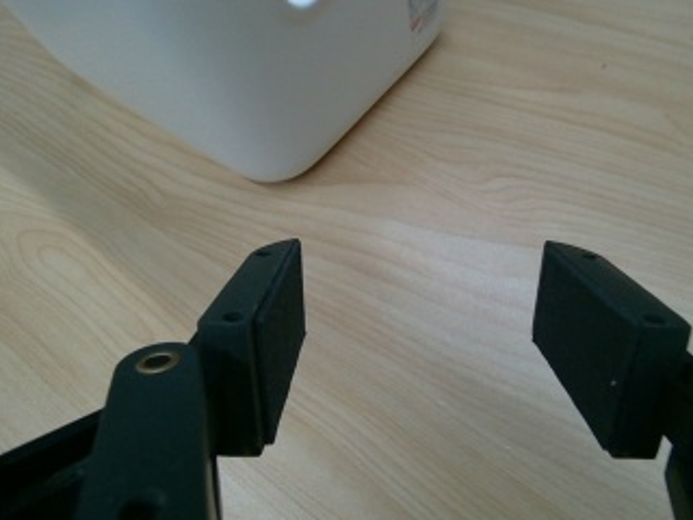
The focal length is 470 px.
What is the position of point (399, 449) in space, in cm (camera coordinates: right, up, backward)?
(2.2, -7.6, -18.8)

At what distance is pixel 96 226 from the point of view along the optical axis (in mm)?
285

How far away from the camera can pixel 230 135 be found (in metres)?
0.228

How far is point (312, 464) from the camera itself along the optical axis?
0.194 metres

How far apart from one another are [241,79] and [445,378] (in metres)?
0.150

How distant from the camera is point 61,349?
0.249m

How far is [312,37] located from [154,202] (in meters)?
0.141

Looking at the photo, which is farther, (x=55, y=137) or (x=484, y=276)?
(x=55, y=137)

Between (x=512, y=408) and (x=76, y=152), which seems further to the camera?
(x=76, y=152)

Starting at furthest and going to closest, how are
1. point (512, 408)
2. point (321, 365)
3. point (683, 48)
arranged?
point (683, 48), point (321, 365), point (512, 408)

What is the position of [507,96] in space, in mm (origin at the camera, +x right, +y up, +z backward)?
(92, 93, -260)

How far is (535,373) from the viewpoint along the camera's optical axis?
0.619ft

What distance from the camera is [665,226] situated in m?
0.204

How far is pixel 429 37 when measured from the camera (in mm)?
268

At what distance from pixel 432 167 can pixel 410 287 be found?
0.070m

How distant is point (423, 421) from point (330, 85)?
0.518ft

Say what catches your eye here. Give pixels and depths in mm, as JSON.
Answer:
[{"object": "bin", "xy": [252, 89], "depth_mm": 202}]

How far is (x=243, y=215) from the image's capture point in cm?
26.2
